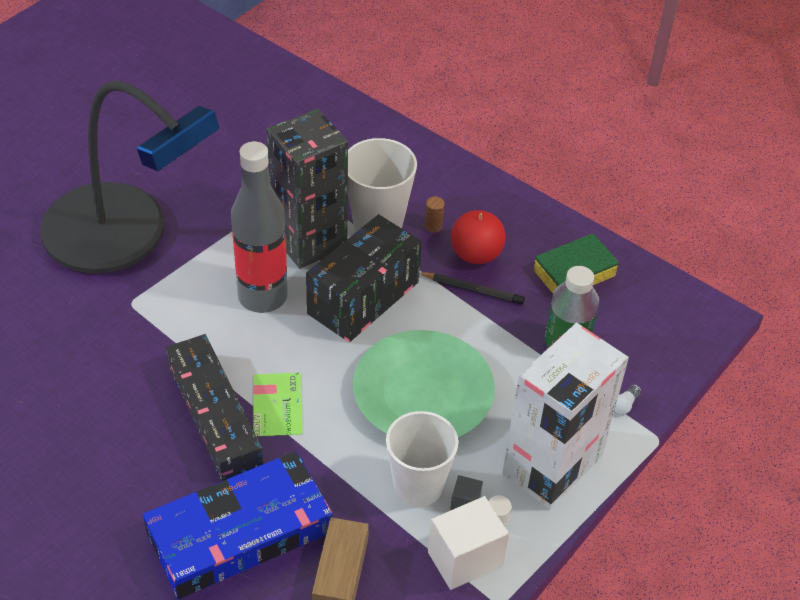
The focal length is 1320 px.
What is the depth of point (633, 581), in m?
2.136
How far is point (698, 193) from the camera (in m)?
2.739
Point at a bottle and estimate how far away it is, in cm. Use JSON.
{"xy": [572, 304], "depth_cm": 146.6}
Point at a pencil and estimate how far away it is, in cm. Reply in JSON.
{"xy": [475, 287], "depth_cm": 159.5}
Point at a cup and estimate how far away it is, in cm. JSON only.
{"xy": [420, 450], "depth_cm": 141.2}
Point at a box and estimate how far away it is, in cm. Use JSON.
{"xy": [563, 414], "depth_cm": 128.3}
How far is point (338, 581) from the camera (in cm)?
130.3
